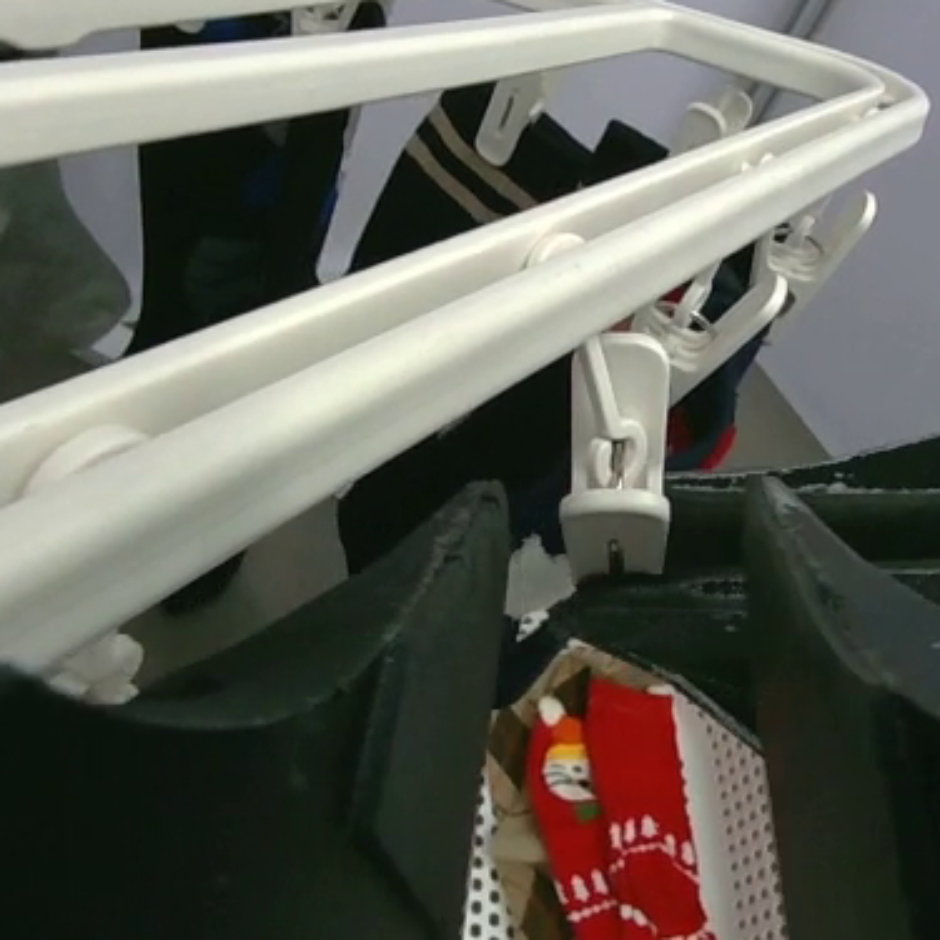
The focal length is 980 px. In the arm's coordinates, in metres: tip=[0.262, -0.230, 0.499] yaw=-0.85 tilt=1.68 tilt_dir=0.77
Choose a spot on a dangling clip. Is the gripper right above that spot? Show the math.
Dangling clip: at (620, 495)
Spot straight below the gripper: (614, 510)
Gap right in the image ≈ 0.001 m
Gap up in the image ≈ 0.002 m
Image right, in the arm's axes = (cos(yaw), sin(yaw)) = (cos(-0.85), sin(-0.85)) = (0.660, -0.751)
Image up, in the arm's axes = (-sin(yaw), cos(yaw)) = (0.751, 0.660)
Move = gap right × image right + gap up × image up = 0.001 × (0.660, -0.751) + 0.002 × (0.751, 0.660) = (0.002, 0.001) m
Target = tip + move = (0.262, -0.230) + (0.002, 0.001) = (0.264, -0.229) m
Length of the move = √(0.002² + 0.001²) = 0.002 m
Lined up (within 0.02 m)? 0.002 < 0.02, so yes
